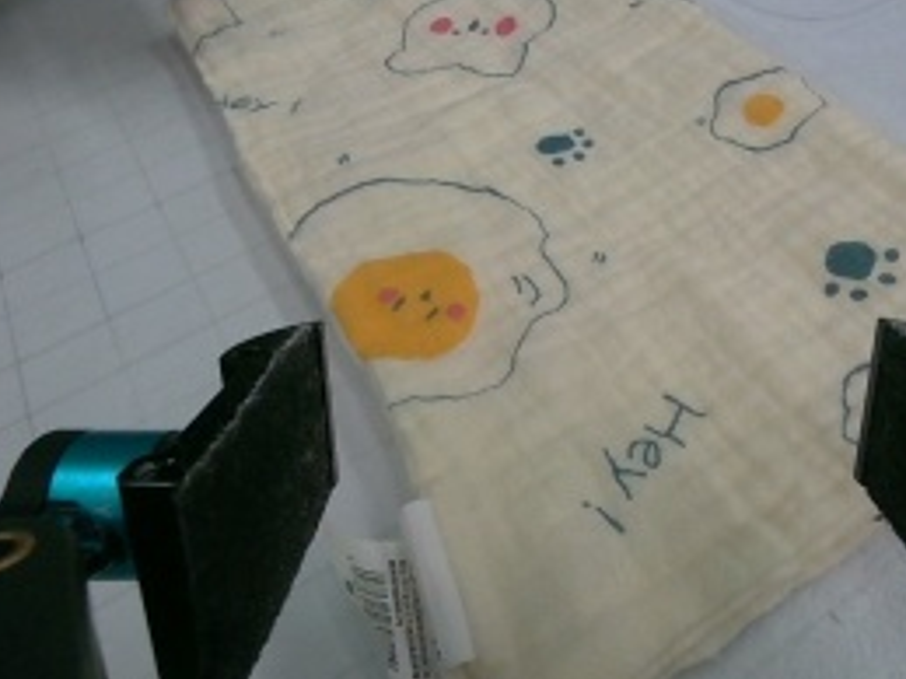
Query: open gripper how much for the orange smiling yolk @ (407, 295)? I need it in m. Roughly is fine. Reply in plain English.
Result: It measures about 0.03 meters.
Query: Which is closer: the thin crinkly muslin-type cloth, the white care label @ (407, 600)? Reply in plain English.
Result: Closer: the white care label
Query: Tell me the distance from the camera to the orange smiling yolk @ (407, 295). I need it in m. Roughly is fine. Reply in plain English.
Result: That's 0.18 meters.
